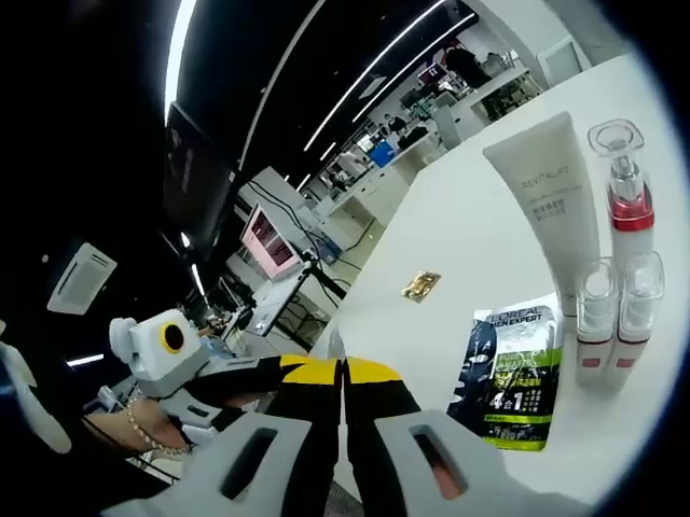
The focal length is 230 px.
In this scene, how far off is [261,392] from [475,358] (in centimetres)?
22.6

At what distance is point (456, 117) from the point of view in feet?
5.651

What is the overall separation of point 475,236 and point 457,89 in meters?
4.718

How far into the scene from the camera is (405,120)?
4.588 m

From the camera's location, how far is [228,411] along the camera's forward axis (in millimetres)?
118

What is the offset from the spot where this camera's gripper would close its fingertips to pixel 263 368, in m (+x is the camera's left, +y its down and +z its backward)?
(0.080, 0.041, -0.049)

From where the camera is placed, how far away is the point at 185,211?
28.52 inches

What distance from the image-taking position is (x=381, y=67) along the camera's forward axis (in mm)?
3944

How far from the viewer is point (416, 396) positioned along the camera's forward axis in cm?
23.2

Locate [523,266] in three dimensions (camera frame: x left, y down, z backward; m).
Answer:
(-0.240, 0.010, -0.232)

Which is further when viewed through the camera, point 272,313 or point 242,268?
point 242,268

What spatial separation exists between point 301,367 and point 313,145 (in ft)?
19.221

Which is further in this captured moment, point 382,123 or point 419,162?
point 382,123

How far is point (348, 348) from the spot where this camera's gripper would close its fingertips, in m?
0.336

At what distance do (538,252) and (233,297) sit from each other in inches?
59.02

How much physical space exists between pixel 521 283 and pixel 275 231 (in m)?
0.631

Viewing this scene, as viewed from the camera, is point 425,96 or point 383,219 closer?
point 383,219

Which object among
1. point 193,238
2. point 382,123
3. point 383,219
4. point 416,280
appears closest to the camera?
point 416,280

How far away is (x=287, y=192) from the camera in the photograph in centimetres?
483.6

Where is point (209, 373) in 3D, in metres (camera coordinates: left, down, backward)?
(0.122, 0.106, -0.166)

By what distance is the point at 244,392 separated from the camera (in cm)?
17.2

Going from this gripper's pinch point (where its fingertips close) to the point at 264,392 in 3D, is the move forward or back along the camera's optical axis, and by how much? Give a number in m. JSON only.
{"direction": "forward", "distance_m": 0.048}

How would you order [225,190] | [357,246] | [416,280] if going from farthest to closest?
[357,246]
[225,190]
[416,280]

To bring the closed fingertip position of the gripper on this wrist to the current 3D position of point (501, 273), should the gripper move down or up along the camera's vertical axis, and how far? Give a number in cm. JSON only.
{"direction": "up", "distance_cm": 3.6}

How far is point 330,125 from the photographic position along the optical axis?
500.0 centimetres

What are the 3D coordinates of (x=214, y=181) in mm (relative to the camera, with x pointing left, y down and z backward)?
(351, -214, -531)

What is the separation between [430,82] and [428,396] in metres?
5.364
